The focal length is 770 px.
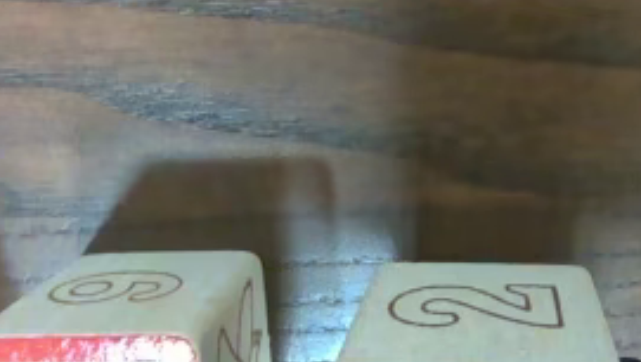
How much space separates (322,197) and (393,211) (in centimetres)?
1.1

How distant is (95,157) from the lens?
0.415 ft

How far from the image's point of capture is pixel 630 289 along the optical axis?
11.6cm

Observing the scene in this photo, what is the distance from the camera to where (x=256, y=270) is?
0.404ft

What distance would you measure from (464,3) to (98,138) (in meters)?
0.060

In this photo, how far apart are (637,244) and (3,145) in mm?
99

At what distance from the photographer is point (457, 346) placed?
79 millimetres

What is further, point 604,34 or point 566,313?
point 604,34

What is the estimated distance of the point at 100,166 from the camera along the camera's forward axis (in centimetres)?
12.7

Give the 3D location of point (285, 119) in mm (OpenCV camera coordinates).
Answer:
(-5, -9, 119)

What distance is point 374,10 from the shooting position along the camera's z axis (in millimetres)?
113

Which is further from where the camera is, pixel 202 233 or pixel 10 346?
pixel 202 233

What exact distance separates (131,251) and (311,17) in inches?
1.84

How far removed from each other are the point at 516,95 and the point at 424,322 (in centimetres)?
4.3

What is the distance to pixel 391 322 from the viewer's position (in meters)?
0.086

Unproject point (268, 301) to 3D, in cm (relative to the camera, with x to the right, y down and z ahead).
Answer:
(-0.8, 1.9, 12.7)

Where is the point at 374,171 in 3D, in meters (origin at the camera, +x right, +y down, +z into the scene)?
(0.009, -0.002, 0.119)

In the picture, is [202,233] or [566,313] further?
[202,233]

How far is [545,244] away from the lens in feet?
0.383

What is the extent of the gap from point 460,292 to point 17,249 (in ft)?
0.246

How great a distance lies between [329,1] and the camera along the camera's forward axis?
0.114 metres
